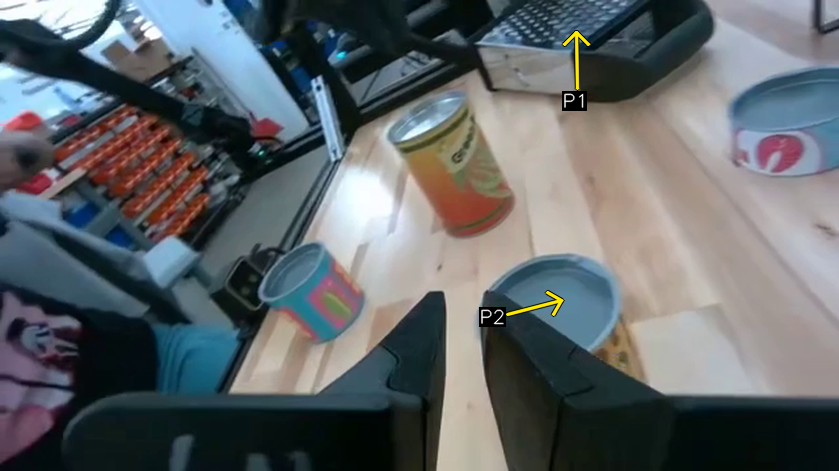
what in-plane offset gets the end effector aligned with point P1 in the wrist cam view right by 5.7 inches / up by 4.0 inches
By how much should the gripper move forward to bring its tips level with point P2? 3.0 inches
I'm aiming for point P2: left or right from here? right
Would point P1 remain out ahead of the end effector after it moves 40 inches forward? no
